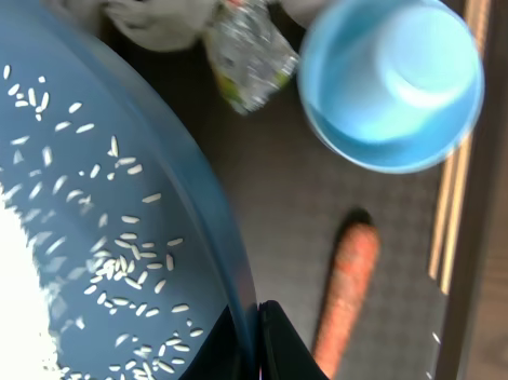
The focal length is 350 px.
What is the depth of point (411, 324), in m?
0.268
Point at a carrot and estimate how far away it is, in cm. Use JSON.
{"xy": [358, 247], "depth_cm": 24.8}
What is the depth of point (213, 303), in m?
0.114
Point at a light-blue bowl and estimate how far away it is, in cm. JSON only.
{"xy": [393, 124], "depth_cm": 21.5}
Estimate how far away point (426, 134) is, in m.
0.233
